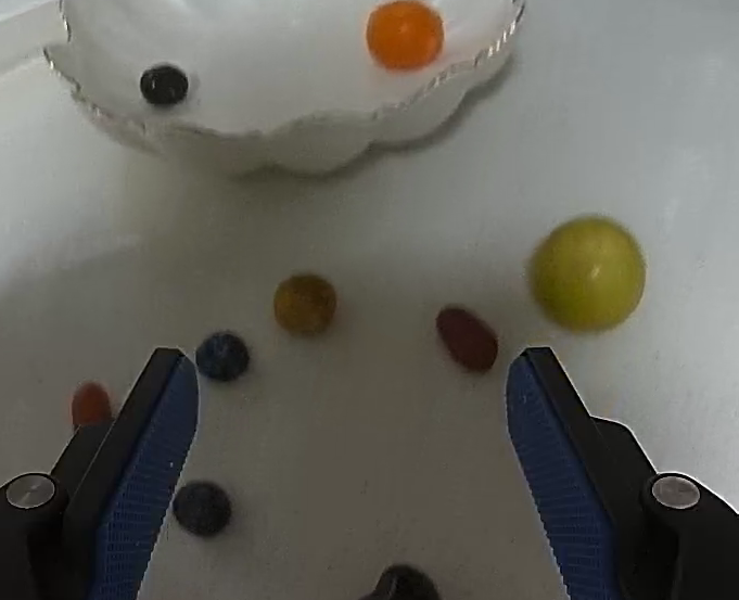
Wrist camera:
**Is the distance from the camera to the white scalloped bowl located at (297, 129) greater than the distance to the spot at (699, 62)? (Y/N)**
N

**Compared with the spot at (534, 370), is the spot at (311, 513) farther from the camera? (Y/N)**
Y

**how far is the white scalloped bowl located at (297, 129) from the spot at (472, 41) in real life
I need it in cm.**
Approx. 14.2cm

